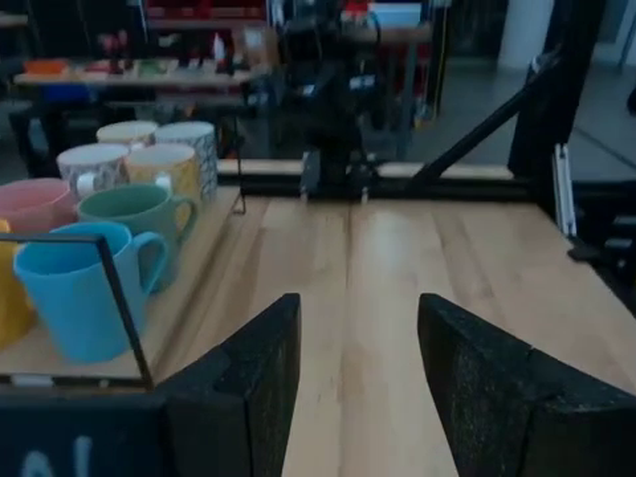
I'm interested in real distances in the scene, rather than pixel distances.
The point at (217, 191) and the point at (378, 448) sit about 47.7cm from each other.
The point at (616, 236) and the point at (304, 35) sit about 65.1cm from each other.
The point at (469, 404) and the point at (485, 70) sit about 562.4cm from each other.
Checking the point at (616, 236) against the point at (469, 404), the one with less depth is the point at (469, 404).
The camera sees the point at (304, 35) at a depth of 55.0cm.
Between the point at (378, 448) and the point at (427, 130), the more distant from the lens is the point at (427, 130).
